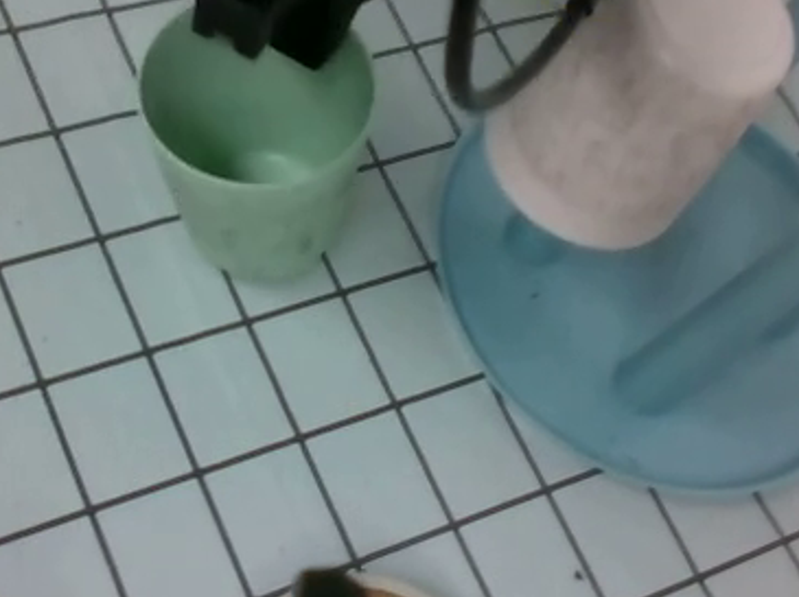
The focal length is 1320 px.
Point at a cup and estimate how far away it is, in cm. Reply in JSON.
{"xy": [259, 136], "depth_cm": 48.8}
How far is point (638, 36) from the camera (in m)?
0.387
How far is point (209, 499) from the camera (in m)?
0.450
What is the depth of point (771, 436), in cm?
50.3
